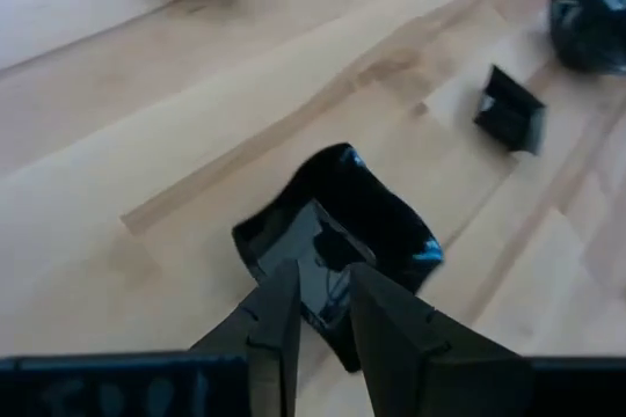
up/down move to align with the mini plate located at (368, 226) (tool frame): 24 mm down
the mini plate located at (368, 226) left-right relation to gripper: right
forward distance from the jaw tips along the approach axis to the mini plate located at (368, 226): 99 mm
